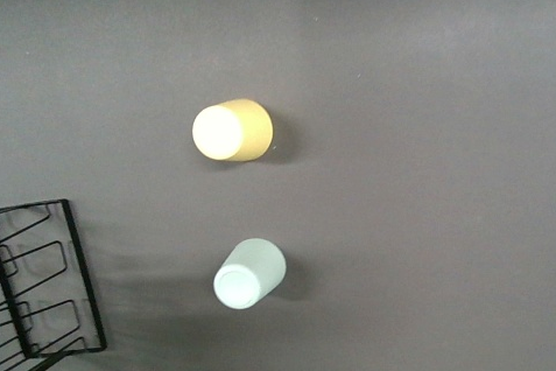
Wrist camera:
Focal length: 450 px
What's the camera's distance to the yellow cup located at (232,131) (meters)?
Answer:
Looks like 0.483 m.
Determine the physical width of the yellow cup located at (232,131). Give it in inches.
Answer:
I'd put it at 2.7 in.
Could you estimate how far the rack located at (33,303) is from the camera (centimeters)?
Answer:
66.1 cm, roughly.
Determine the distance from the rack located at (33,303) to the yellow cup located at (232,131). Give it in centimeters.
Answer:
Around 44.0 cm, point to point.
